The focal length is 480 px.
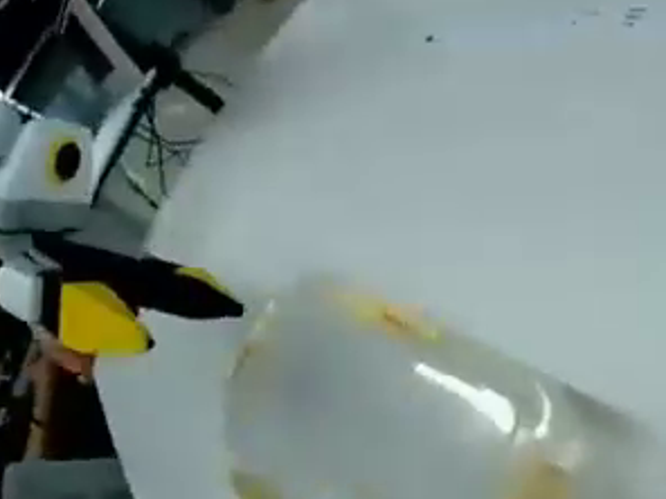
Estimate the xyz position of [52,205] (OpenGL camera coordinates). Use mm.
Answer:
(-169, 31, -249)

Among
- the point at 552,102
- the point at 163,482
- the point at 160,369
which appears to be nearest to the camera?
the point at 552,102

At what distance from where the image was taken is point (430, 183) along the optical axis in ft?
1.087

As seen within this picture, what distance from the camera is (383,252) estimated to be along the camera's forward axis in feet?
1.090

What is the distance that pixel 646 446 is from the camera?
155 mm

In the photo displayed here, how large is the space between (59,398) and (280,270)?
82.4 centimetres

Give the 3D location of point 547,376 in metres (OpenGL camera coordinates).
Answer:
(0.102, -0.060, -0.205)

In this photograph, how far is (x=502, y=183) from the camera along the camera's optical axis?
0.284 metres

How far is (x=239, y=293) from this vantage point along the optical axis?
45.8cm

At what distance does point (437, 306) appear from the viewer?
0.276m

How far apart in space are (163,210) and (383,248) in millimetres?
587

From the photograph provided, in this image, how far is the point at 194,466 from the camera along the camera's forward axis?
39.7cm

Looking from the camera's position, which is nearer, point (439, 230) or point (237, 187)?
point (439, 230)

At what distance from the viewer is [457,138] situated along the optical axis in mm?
335

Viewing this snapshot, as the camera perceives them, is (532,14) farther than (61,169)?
Yes

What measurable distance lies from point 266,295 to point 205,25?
6098 millimetres

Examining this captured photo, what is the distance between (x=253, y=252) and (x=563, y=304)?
1.058 ft
